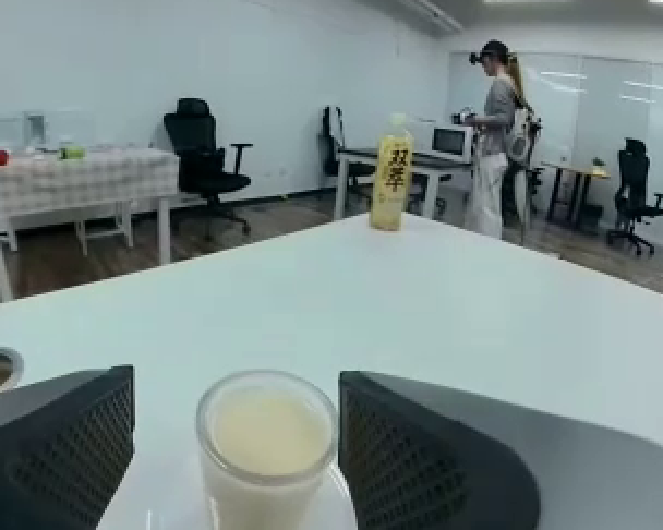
Work out how far the point at 62,118 is from the point at 53,51. [m] Reply in plain English.
Answer: Somewhere around 0.83 metres.
What's the distance to the point at 408,151 from the camera position? [m] Reply in plain English.
Answer: Its depth is about 0.57 metres.
Is it the case that the point at 110,317 lies farther from the camera than the point at 62,118? True or false?
Answer: False
What's the depth of the point at 53,51 in this frame? [m] Reply in plain English.
Answer: Somewhere near 1.44 metres.
